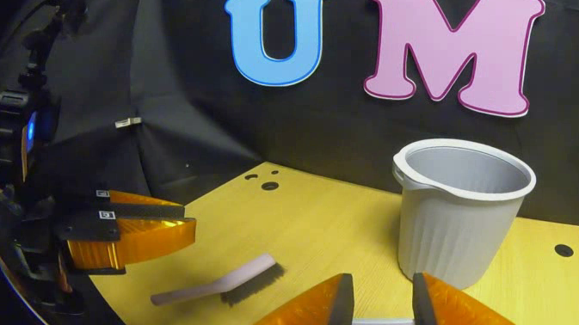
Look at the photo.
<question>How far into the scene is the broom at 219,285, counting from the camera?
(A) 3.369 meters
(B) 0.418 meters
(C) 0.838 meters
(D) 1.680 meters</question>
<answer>B</answer>
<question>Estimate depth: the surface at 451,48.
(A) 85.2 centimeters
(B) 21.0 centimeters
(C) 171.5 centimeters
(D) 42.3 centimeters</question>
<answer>D</answer>
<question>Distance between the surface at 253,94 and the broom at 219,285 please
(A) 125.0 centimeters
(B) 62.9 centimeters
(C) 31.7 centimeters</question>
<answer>B</answer>
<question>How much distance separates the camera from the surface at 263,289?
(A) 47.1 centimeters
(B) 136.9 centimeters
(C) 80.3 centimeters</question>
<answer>A</answer>
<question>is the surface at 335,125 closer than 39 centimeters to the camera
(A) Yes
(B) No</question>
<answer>B</answer>
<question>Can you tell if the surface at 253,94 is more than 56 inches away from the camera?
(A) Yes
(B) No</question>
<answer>B</answer>
